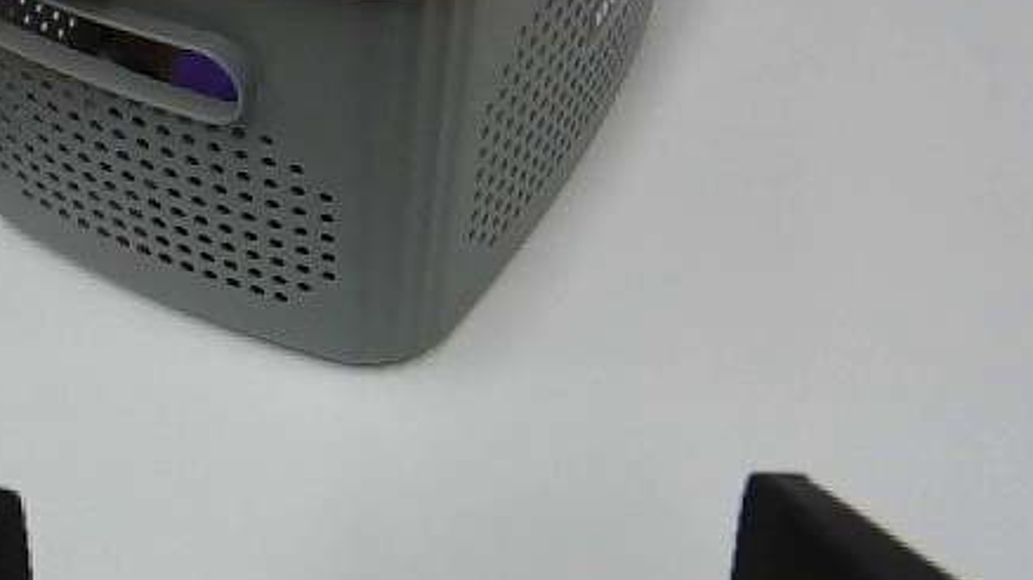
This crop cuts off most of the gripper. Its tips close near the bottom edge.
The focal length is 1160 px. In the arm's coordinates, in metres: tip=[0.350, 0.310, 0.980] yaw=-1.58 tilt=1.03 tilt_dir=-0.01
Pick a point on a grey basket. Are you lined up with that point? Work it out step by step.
Grey basket: at (312, 194)
Spot straight below the gripper: below the image
Error right in the image: about -0.017 m
Error up in the image: about 0.211 m
Image right, in the arm's axes = (cos(yaw), sin(yaw)) = (cos(-1.58), sin(-1.58)) = (-0.009, -1.000)
Image up, in the arm's axes = (-sin(yaw), cos(yaw)) = (1.000, -0.009)
Move = error right * image right + error up * image up = -0.017 * (-0.009, -1.000) + 0.211 * (1.000, -0.009) = (0.211, 0.015) m
New position = tip + move = (0.350, 0.310) + (0.211, 0.015) = (0.561, 0.325) m
Distance to move = sqrt(0.211^2 + 0.015^2) = 0.212 m
Lined up (within 0.02 m)? 0.212 >= 0.02, so no
